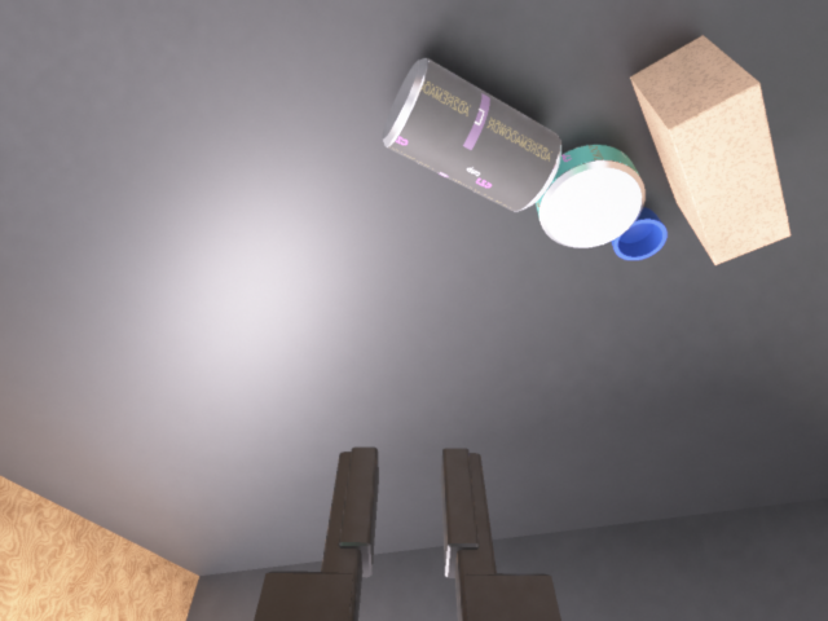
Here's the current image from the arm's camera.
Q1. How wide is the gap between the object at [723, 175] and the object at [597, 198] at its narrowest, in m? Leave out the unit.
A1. 0.021

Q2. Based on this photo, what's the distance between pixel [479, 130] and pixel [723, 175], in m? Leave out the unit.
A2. 0.165

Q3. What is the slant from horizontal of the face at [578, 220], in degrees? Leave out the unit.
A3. 0

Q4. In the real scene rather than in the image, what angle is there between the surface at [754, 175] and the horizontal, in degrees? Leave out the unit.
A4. 0

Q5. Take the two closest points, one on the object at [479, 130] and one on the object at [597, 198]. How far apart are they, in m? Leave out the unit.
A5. 0.017

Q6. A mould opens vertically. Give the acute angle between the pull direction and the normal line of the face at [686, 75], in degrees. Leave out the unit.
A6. 90

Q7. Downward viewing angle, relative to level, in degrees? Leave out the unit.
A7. 45

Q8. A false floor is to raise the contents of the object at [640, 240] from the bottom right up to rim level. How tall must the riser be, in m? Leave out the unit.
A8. 0.020

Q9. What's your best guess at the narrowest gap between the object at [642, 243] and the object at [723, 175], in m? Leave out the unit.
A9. 0.018

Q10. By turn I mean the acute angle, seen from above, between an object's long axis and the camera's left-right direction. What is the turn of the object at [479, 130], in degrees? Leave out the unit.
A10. 28

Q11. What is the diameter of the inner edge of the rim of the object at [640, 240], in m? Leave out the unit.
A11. 0.038

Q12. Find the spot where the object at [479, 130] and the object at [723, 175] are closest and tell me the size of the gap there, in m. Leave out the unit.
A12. 0.061

